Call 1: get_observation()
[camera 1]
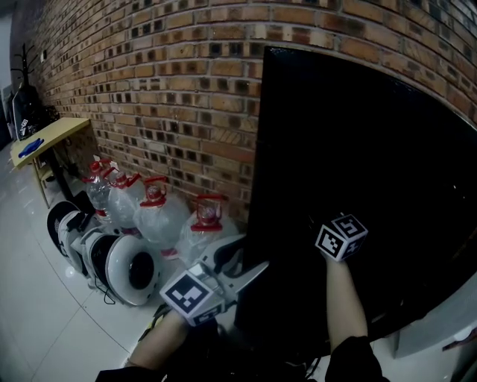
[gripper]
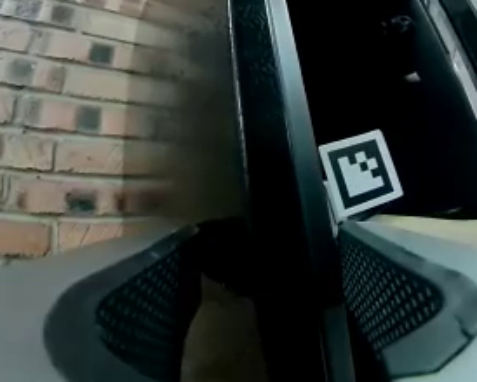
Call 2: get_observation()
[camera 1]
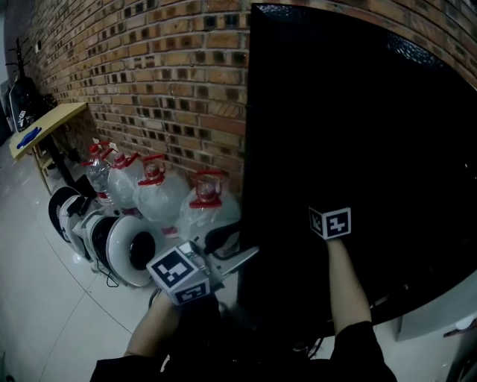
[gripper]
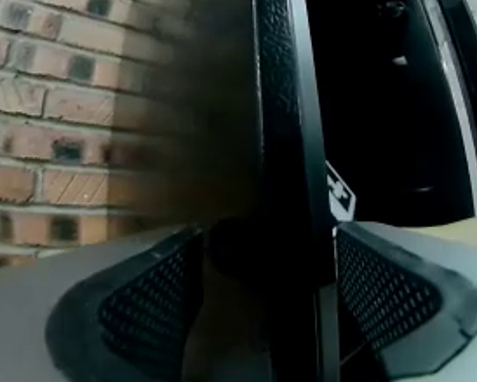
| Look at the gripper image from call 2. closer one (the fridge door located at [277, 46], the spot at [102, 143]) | The fridge door located at [277, 46] |
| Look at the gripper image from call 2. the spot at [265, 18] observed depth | 0.087 meters |
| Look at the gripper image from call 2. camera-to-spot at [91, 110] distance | 0.365 meters |
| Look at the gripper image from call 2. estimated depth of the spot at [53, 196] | 0.351 meters |
